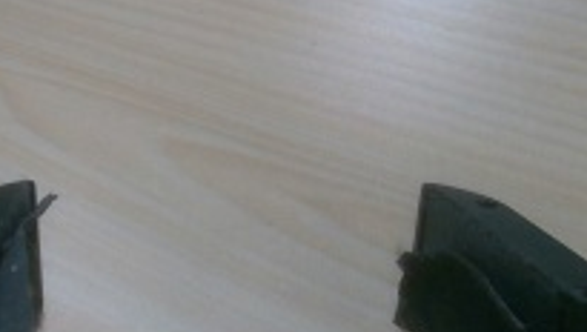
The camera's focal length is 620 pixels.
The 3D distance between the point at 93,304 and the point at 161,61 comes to 98 mm.
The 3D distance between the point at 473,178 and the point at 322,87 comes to 58 mm.
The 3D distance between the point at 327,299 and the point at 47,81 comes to 129 mm.
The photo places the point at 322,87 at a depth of 222 mm.
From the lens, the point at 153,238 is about 187 mm away.
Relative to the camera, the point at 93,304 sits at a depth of 173 mm.
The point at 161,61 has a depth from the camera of 229 mm.
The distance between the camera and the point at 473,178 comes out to 199 mm.
